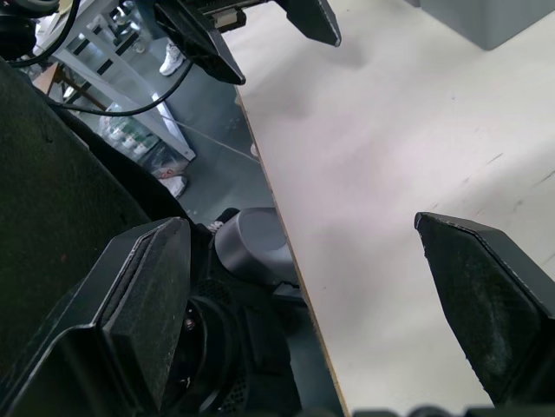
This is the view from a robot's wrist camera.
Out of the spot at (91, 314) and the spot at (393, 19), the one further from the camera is the spot at (393, 19).
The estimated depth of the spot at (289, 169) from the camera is 23.8 cm.
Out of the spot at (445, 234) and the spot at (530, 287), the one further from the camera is the spot at (445, 234).
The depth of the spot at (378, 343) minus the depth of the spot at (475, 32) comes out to -4.5 cm.
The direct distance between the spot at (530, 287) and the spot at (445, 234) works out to 2.7 cm.
